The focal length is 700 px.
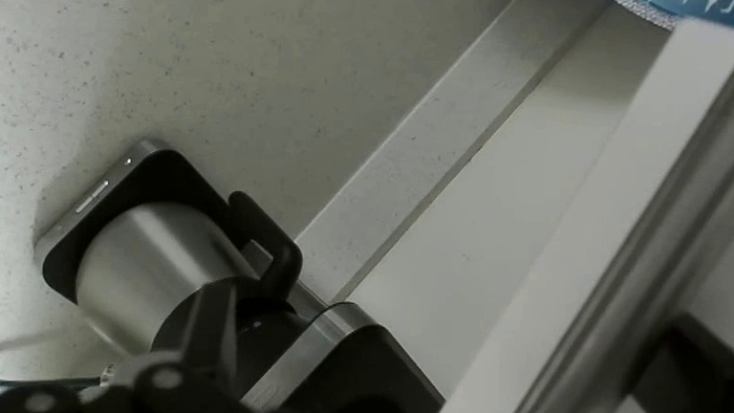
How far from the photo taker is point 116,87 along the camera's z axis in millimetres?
608

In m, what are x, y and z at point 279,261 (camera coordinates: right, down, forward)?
(-0.073, 0.046, 0.575)

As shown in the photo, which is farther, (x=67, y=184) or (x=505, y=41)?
(x=505, y=41)

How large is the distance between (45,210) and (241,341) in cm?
24.5

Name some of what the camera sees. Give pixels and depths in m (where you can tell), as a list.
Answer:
- coffee maker (152, 263): 0.584 m
- handle (667, 259)

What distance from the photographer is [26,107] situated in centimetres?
56.2

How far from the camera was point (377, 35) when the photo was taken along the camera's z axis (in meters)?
0.793

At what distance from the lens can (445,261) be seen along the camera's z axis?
2.535ft

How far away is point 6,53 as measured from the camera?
534 mm

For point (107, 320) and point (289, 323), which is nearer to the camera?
point (289, 323)

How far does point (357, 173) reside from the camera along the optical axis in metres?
0.865

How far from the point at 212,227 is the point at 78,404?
54.7cm

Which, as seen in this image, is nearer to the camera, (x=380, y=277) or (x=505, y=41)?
(x=380, y=277)

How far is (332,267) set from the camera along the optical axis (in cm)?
81.5

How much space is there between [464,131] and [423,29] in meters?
0.128

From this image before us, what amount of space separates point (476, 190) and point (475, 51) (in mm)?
198

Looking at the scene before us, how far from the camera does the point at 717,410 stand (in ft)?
0.423

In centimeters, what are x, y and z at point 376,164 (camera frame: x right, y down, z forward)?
(1.0, -5.0, 86.2)
